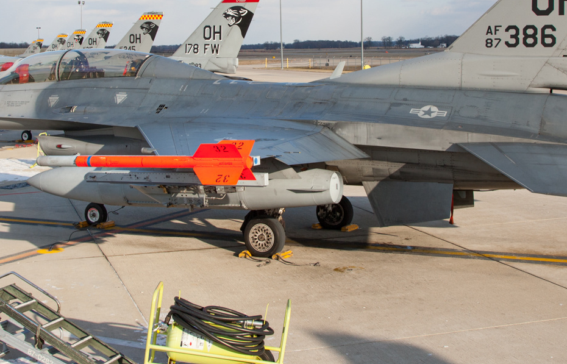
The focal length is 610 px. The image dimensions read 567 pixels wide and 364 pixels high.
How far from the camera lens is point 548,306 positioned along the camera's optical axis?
7.89 meters

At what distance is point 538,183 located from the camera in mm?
8144

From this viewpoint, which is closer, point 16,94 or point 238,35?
point 16,94

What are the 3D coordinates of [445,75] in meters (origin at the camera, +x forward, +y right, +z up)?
(9.90, 2.63, 1.72)

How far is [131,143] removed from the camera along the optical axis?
467 inches

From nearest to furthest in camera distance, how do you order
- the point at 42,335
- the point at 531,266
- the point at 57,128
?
the point at 42,335
the point at 531,266
the point at 57,128

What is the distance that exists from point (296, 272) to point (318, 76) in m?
46.2

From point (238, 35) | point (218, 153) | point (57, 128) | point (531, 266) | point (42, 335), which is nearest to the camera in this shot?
point (42, 335)

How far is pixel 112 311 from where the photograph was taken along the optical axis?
7498 mm

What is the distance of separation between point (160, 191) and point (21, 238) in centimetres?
315

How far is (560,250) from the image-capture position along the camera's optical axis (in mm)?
10355

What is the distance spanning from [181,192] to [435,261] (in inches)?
161

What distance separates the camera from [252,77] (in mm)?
54518

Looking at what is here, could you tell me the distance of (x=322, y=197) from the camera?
935 centimetres

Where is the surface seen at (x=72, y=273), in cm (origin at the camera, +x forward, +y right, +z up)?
(889, -307, -132)

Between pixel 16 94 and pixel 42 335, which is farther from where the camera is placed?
pixel 16 94

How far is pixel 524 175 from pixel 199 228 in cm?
598

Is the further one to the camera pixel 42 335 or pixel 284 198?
pixel 284 198

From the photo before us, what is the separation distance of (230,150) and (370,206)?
6.16m

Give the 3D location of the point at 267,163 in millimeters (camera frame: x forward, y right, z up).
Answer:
(9634, -249, 293)

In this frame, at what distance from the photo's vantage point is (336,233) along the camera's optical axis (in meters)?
11.5

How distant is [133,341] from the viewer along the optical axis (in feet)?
21.9

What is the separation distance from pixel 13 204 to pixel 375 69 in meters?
8.25
